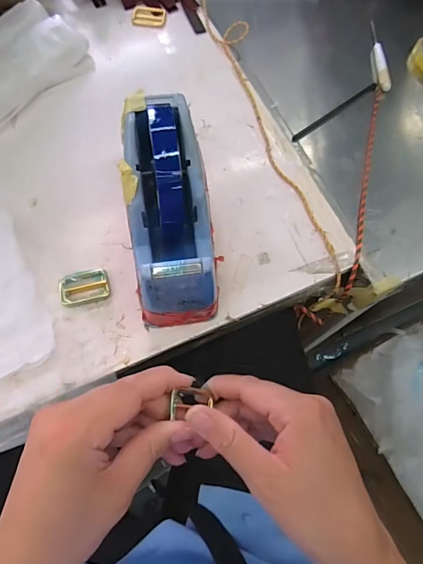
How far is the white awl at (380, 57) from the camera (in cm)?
53.2
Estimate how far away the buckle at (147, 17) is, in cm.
53.6
